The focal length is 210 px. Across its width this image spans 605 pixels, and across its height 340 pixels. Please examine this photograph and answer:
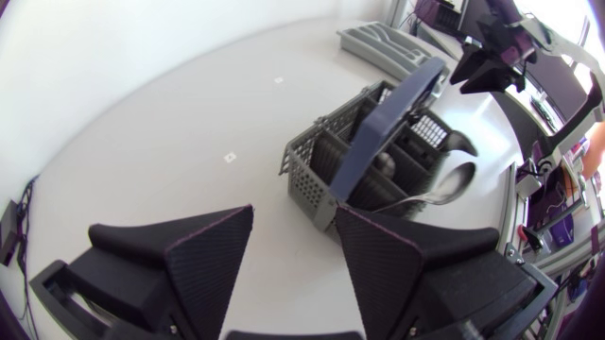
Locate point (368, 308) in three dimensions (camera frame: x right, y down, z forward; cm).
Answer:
(3.0, 6.1, 6.5)

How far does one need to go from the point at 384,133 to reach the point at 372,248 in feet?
0.27

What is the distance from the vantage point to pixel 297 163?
0.23 m

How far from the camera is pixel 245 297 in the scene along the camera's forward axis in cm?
22.7

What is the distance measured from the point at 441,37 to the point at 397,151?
1.26 m

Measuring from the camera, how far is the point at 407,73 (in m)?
0.48

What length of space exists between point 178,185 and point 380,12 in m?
1.50

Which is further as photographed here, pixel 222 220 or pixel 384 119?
pixel 384 119

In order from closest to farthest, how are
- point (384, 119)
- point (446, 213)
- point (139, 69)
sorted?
point (384, 119) → point (446, 213) → point (139, 69)

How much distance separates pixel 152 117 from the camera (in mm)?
398

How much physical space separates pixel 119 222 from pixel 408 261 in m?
0.40

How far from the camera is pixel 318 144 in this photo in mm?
257

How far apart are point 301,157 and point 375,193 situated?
9.8cm

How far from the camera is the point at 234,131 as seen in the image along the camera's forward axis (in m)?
0.39

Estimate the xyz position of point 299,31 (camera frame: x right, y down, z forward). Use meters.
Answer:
(0.020, -0.433, 0.670)

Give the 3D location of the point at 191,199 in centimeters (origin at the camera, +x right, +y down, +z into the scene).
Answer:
(-15.9, 7.1, 30.1)

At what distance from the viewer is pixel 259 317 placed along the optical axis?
0.694ft

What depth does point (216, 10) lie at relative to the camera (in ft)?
1.62

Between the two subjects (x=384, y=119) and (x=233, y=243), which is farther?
(x=384, y=119)

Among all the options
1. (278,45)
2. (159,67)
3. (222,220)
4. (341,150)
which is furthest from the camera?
(278,45)

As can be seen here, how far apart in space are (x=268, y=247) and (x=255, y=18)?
2.230ft

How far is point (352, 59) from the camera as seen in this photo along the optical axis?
22.43 inches

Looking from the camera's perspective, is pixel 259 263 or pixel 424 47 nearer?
pixel 259 263
